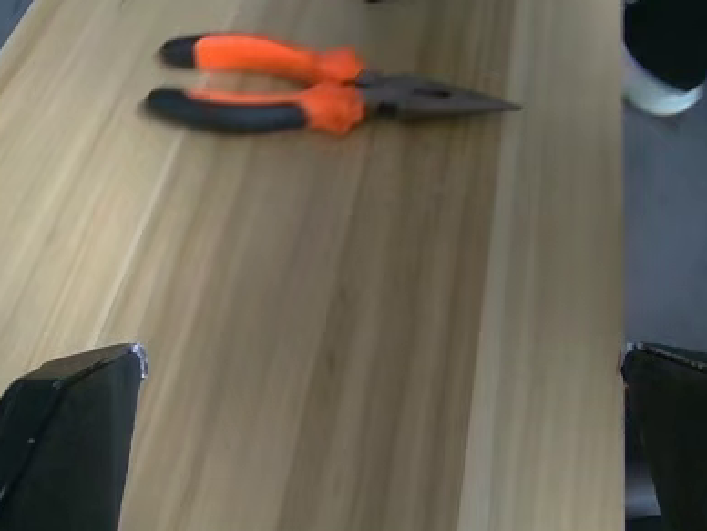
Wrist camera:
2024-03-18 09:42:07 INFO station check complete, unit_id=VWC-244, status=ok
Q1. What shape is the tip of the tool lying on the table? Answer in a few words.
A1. Long, tapered and pointed

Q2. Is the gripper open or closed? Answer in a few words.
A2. It is open

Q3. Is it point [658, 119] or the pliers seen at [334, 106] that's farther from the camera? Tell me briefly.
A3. The more distant is point [658, 119].

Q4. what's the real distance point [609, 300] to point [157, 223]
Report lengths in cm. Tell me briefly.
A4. It comes to 17.9 centimeters.

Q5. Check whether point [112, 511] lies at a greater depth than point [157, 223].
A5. nope

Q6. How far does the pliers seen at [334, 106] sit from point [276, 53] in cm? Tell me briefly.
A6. About 4.0 centimeters.

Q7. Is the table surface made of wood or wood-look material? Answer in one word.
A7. Yes

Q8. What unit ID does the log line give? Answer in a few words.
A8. VWC-244

